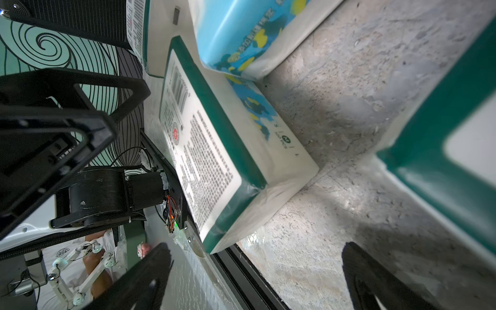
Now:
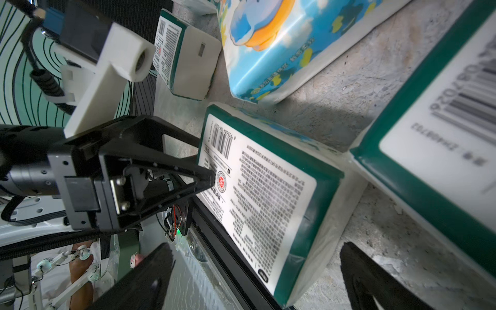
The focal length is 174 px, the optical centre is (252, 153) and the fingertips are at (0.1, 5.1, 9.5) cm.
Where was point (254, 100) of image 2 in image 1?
[235, 71]
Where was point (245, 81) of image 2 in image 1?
[217, 44]
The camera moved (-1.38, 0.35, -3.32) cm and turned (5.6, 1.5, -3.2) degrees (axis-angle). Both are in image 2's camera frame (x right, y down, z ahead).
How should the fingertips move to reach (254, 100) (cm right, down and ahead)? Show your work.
Match in image 1: (235, 71)
Lens distortion: small
Without the rotation = (235, 71) rotated by (-5.6, -1.5, 3.2) degrees = (235, 90)
Parallax in x = 235 - 254 = -19 px
Pixels from centre = 235 - 252 = -17 px
Depth = (focal length × move right - pixels from centre × move ahead) / parallax = (174 × (-1.38) - (-17) × (-3.32)) / (-19) = (-240.12 - 56.44) / (-19) = -296.56 / (-19) = 15.6 cm
Right of the camera ≈ 0.2 cm
Down from the camera ≈ -4.4 cm
Offset = (right, down, depth) - fingertips = (0.2, -4.4, 15.6) - (0.1, 5.1, 9.5) = (0.1, -9.5, 6.1) cm
Would the fingertips close on that exact spot? no
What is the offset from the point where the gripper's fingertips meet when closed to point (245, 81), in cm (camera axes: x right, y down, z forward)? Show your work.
Match in image 1: (217, 44)
Lens distortion: small
Without the rotation = (217, 44) rotated by (-5.6, -1.5, 3.2) degrees = (220, 64)
Parallax in x = 220 - 245 = -25 px
Pixels from centre = 220 - 252 = -32 px
Depth = (focal length × move right - pixels from centre × move ahead) / parallax = (174 × (-1.38) - (-32) × (-3.32)) / (-25) = (-240.12 - 106.24) / (-25) = -346.36 / (-25) = 13.9 cm
Right of the camera ≈ -0.6 cm
Down from the camera ≈ -5.3 cm
Offset = (right, down, depth) - fingertips = (-0.6, -5.3, 13.9) - (0.1, 5.1, 9.5) = (-0.7, -10.4, 4.4) cm
Would the fingertips close on that exact spot? no
